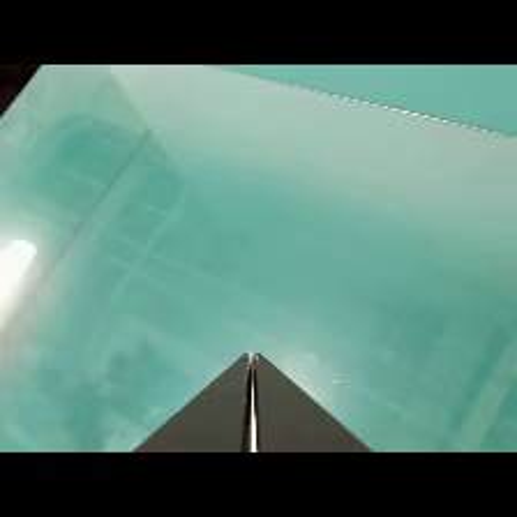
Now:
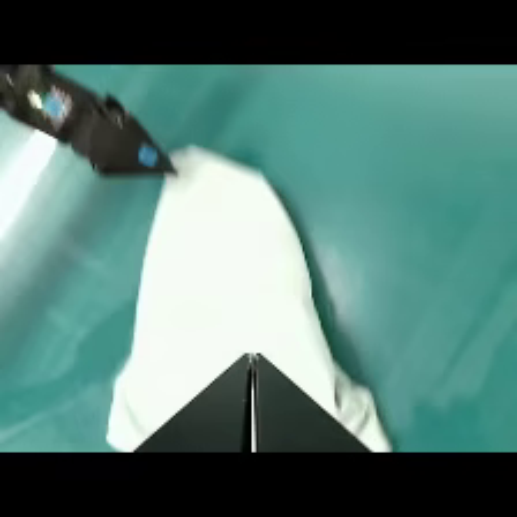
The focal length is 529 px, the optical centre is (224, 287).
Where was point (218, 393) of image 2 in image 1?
on the gripper
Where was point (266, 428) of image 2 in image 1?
on the gripper
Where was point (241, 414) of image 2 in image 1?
on the gripper
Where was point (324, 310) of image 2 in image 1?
hidden
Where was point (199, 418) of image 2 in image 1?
on the gripper
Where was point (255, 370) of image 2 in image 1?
on the gripper
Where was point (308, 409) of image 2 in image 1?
on the gripper
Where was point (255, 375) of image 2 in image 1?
on the gripper
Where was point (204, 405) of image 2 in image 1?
on the gripper
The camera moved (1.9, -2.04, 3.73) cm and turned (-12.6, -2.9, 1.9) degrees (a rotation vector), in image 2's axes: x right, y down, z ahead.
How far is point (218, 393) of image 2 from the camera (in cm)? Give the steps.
Match in image 1: it moves with the camera, so can't triangulate
Estimated depth ≈ 13.4 cm
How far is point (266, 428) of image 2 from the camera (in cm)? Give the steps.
Match in image 1: it moves with the camera, so can't triangulate
Estimated depth ≈ 11.6 cm
